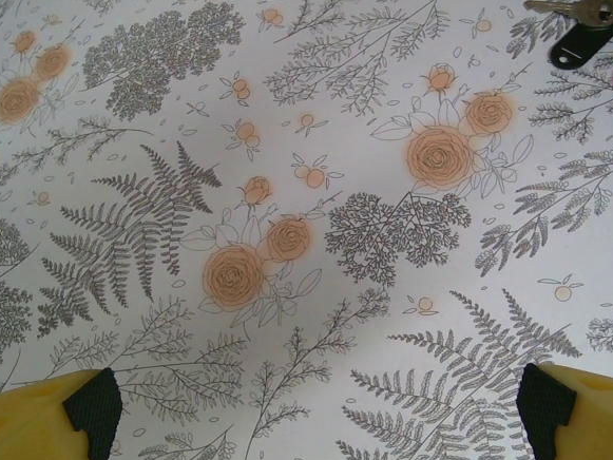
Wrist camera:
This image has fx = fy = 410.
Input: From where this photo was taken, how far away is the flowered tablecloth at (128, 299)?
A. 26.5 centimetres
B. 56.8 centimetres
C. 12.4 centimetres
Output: A
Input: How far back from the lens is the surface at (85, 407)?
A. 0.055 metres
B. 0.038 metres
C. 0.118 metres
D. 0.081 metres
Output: D
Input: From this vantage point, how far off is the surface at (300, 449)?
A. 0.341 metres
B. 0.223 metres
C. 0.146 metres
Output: B
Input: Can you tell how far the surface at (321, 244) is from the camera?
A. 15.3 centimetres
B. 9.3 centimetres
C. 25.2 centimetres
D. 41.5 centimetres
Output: C
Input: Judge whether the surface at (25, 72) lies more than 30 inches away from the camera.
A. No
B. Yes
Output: A
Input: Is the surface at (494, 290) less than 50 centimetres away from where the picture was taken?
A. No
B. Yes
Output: B
